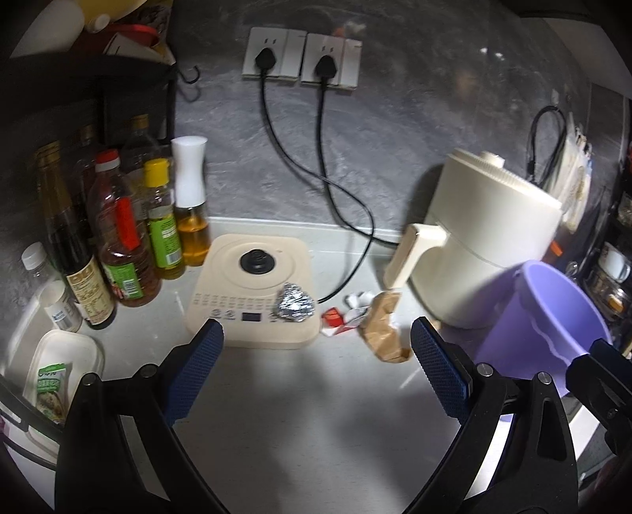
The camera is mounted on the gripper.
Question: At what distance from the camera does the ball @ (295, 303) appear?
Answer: The depth is 11.1 inches.

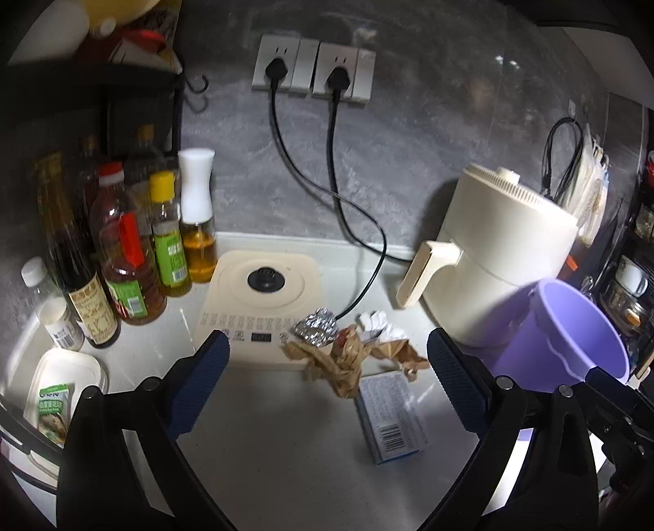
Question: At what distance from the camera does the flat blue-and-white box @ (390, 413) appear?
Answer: The depth is 8.9 inches.

